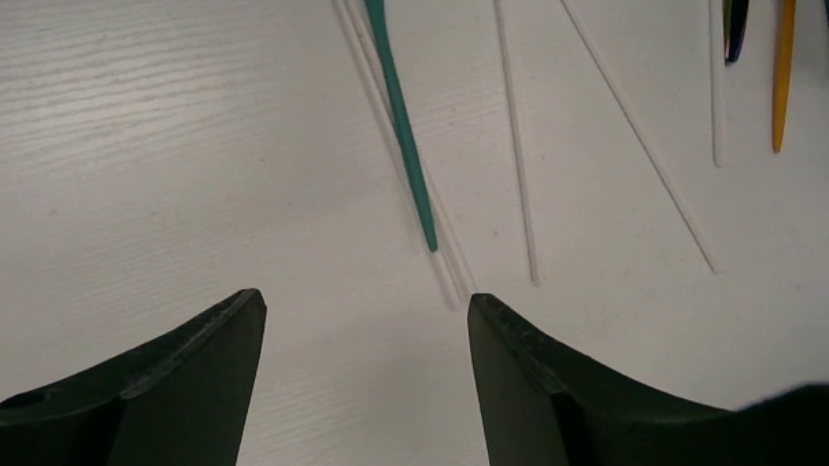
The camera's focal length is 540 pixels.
### how far left or right do the fingers have to go to be in line with the long teal knife located at (391,69)
(in inches)
Right: 0.3 inches

### how far till the fingertips are even with the long teal knife located at (391,69)
(in inches)
6.8 inches

